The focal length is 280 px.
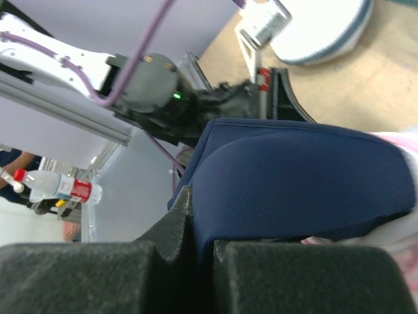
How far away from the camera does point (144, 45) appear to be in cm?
24.0

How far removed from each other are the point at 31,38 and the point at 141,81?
0.700ft

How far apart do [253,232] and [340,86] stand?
1.242 feet

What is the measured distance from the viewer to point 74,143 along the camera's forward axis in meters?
0.999

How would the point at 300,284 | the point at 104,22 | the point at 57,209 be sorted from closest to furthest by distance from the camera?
1. the point at 300,284
2. the point at 104,22
3. the point at 57,209

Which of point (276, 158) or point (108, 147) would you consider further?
point (108, 147)

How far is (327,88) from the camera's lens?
0.408 metres

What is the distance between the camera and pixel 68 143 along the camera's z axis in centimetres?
99.2

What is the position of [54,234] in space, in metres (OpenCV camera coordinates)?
(-1.473, 0.738, 2.639)

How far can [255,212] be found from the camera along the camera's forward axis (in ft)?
0.262

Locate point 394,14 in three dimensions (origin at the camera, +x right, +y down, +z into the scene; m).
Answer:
(0.240, -0.184, 0.373)

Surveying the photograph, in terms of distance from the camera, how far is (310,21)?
429 millimetres

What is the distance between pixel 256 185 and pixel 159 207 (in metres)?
0.539

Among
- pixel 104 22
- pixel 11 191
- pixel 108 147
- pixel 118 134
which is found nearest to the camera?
pixel 104 22

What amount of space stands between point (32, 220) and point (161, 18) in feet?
9.597

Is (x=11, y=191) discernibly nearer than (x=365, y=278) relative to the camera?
No

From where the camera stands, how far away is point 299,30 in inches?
17.28

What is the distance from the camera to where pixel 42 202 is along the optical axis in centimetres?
129.2

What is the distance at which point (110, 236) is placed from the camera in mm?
717

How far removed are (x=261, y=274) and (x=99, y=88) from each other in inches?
13.86

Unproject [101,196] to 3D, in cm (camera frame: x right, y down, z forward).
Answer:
(-32.3, 11.8, 83.5)

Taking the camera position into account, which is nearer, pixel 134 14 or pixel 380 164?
pixel 380 164

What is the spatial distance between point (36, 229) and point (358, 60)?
115.08 inches
